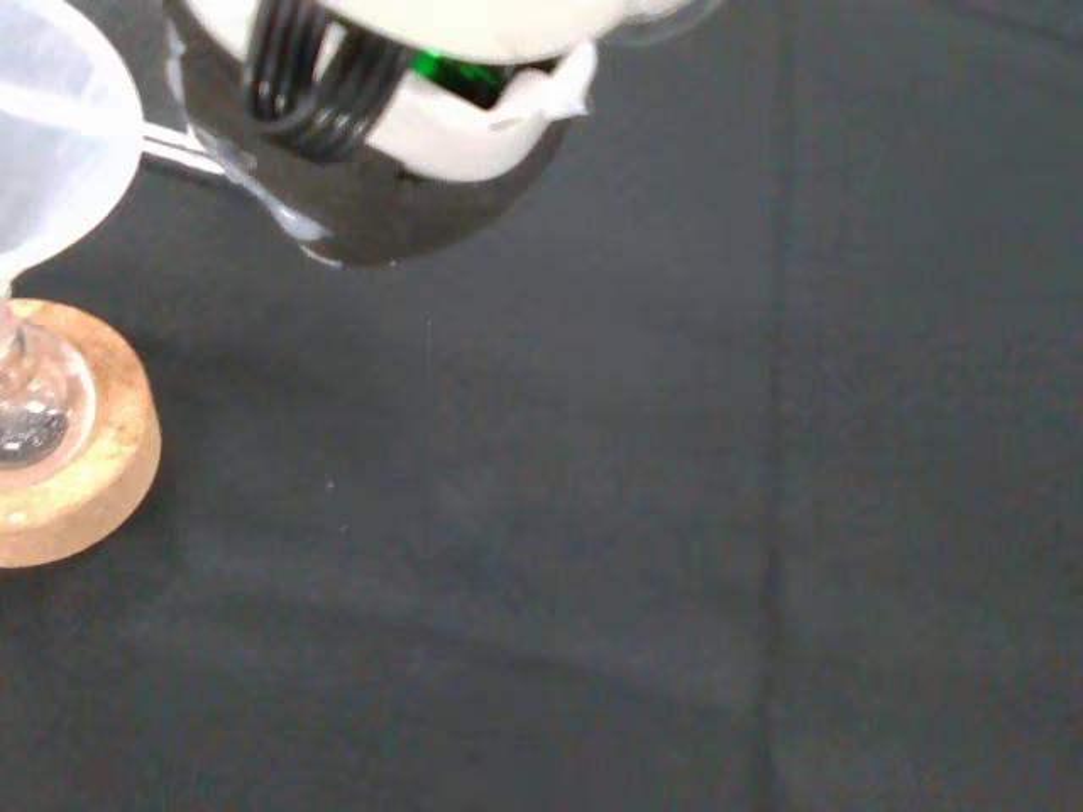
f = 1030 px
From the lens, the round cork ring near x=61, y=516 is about 296 mm away.
